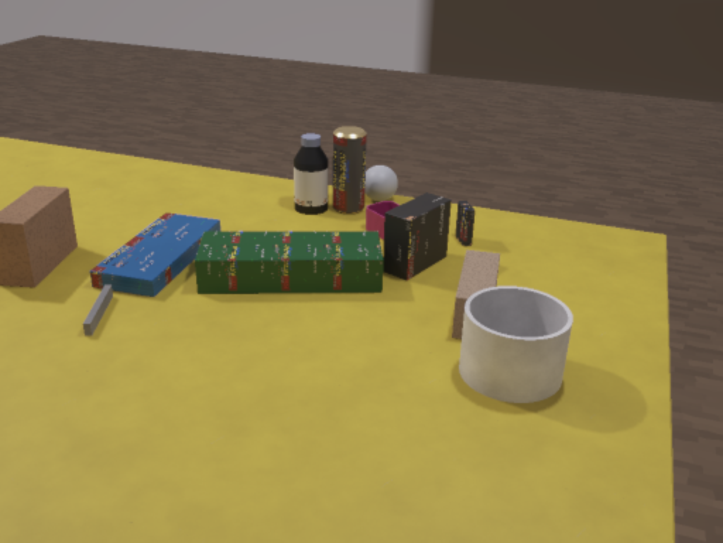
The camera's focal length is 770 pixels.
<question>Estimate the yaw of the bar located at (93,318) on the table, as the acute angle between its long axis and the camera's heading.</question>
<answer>~2°</answer>
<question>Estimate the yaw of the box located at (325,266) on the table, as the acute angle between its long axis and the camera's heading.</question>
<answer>~86°</answer>
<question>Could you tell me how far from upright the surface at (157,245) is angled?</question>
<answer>~90°</answer>
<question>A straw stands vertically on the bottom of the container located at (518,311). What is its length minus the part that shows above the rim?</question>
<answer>~7.3 cm</answer>
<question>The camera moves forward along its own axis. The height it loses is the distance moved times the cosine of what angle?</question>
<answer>~63°</answer>
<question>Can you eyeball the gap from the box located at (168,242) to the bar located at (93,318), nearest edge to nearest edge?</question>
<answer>~1.3 cm</answer>
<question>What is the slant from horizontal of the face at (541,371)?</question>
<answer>~90°</answer>
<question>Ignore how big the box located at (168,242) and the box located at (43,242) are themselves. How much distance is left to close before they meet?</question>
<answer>~7.2 cm</answer>
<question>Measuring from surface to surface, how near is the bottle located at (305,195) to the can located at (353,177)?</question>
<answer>~0.8 cm</answer>
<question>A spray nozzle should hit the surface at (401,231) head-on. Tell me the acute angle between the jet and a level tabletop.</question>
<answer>~0°</answer>
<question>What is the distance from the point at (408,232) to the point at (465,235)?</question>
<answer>~15.6 cm</answer>
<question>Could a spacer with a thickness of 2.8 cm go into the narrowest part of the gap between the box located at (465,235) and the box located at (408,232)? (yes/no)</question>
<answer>Yes</answer>
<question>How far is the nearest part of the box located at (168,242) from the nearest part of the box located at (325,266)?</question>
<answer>~2.0 cm</answer>
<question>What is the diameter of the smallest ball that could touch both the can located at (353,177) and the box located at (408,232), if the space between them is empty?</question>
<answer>~15.9 cm</answer>
